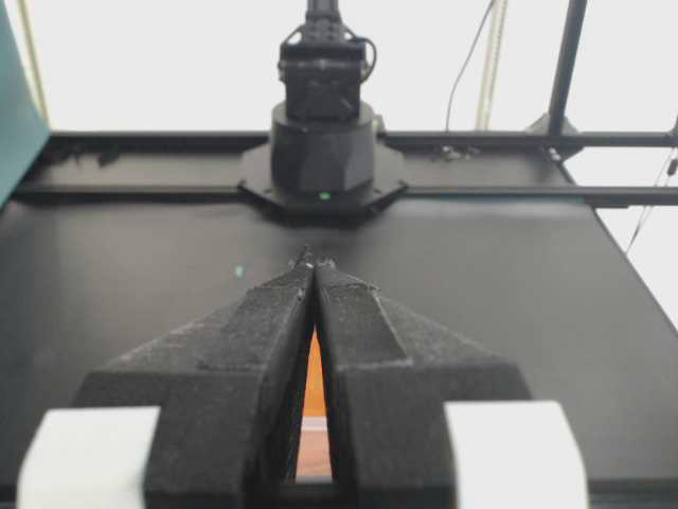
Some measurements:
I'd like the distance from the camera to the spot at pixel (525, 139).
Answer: Approximately 0.73 m
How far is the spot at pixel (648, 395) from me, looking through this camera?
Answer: Approximately 0.39 m
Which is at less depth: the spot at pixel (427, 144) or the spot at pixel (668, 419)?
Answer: The spot at pixel (668, 419)
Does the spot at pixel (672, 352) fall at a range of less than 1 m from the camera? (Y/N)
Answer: Y
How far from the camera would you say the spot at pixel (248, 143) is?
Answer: Approximately 0.73 m
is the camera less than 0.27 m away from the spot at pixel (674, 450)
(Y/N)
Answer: N
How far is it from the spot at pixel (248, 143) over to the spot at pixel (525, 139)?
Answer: Approximately 0.30 m
